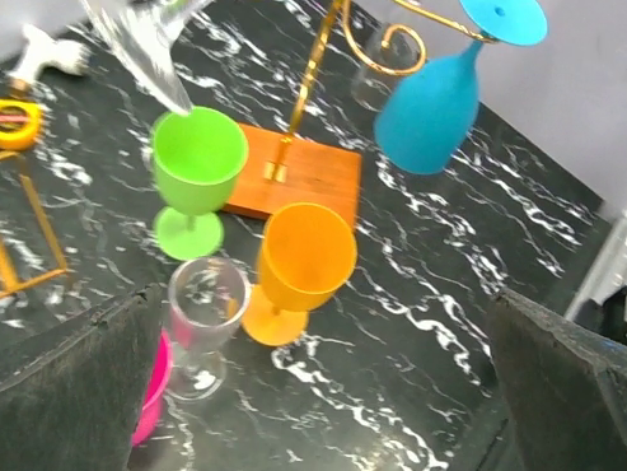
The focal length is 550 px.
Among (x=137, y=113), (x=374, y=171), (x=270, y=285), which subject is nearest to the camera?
(x=270, y=285)

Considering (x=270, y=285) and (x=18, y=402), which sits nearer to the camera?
(x=18, y=402)

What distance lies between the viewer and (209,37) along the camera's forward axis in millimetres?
782

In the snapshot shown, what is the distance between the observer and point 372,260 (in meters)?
0.673

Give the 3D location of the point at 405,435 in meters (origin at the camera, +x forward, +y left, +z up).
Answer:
(0.582, -0.098, -0.213)

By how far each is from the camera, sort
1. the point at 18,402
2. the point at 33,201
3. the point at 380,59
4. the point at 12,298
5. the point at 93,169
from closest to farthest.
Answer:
the point at 18,402
the point at 12,298
the point at 33,201
the point at 93,169
the point at 380,59

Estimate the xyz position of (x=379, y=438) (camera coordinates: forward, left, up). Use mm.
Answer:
(573, -70, -212)

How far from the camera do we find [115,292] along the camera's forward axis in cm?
57.7

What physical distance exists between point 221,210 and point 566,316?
1.521ft

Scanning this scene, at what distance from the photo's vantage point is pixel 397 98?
0.500 meters

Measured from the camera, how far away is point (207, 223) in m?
0.637

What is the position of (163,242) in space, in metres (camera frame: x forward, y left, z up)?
(0.612, 0.165, -0.008)

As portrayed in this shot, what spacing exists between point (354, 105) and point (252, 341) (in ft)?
1.252

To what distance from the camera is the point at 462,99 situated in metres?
0.465

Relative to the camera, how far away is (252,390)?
565 millimetres

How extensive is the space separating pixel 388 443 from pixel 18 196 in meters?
0.475

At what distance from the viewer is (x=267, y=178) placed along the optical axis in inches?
26.26

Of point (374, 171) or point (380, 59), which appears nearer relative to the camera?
point (374, 171)

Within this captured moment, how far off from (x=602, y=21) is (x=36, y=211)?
711 millimetres

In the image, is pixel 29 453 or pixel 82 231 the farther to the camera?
pixel 82 231

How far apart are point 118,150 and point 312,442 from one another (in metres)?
0.397

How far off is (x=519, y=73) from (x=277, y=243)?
50.5 cm

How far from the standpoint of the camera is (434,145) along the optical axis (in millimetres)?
497
